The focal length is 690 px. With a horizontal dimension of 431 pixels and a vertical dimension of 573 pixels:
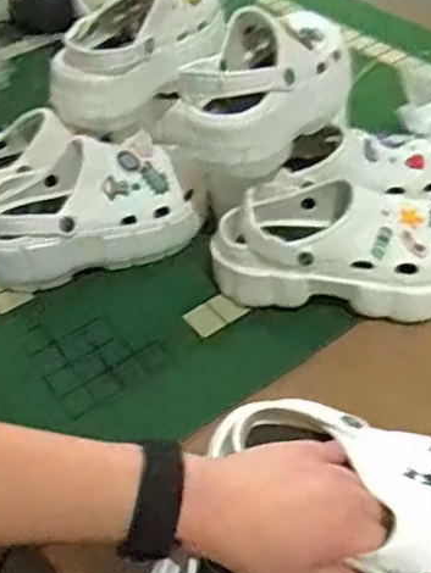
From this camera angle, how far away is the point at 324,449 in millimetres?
436

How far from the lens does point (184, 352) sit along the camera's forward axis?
2.195ft

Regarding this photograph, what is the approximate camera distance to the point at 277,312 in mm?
689

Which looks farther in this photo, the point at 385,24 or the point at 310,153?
the point at 385,24

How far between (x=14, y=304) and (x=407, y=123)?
1.620ft

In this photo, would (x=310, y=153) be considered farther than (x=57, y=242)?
Yes

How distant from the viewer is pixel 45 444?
0.376m

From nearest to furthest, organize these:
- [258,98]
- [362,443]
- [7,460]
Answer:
1. [7,460]
2. [362,443]
3. [258,98]

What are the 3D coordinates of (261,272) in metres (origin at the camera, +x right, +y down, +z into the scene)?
(0.044, -0.013, 0.662)

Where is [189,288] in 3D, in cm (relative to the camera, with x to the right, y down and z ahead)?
(-2.6, 0.2, 70.0)

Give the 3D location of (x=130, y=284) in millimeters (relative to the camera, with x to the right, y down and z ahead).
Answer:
(-89, -2, 716)

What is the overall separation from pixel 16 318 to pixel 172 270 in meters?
0.169

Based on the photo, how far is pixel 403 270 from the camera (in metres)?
0.650

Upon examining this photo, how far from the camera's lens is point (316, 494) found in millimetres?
395

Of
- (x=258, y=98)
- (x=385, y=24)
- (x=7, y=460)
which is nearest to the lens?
(x=7, y=460)

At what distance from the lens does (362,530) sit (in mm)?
389

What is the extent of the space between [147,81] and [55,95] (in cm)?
9.6

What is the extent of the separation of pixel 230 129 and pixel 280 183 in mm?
95

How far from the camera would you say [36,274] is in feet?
2.246

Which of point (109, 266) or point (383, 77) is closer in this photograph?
point (109, 266)

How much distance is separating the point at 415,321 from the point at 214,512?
1.203ft

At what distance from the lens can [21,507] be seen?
0.358m

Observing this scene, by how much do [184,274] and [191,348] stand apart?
0.082 meters
